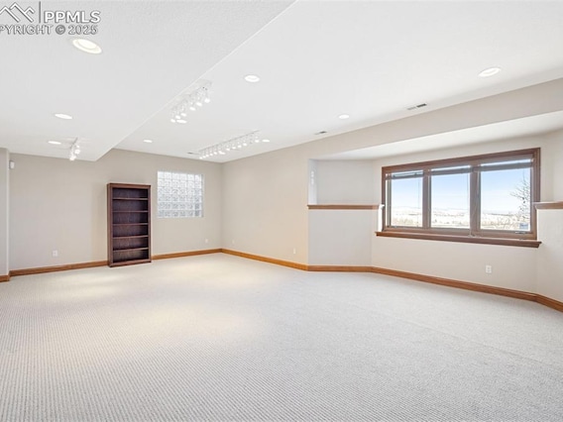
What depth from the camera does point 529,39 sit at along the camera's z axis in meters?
2.19

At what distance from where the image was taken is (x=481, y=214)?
4529 mm

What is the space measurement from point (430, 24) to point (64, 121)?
397cm

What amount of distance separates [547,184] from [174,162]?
743 cm

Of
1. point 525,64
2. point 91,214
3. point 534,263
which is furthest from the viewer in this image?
point 91,214

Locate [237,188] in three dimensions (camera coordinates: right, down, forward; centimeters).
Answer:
(-117, -60, 778)

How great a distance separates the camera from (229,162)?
809 centimetres

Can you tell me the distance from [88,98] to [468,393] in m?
3.98

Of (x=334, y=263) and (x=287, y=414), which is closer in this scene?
(x=287, y=414)

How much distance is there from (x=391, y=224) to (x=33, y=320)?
5.62 metres

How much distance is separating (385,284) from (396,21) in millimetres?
3805

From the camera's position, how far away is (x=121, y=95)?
270 centimetres

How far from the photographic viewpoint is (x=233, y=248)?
311 inches

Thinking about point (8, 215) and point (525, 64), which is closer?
point (525, 64)

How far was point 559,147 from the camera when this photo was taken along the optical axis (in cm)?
365

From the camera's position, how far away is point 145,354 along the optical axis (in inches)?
101

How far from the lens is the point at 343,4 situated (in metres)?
1.87

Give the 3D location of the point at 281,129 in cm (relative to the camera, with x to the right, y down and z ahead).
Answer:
(2, -138, 485)

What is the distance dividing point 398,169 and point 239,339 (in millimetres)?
4344

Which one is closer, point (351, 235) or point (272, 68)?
point (272, 68)

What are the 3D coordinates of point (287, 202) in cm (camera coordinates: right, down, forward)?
(15, -18, 627)

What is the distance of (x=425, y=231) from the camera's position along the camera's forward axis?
17.0 feet

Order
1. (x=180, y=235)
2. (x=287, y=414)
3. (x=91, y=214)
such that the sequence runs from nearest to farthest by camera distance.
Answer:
1. (x=287, y=414)
2. (x=91, y=214)
3. (x=180, y=235)
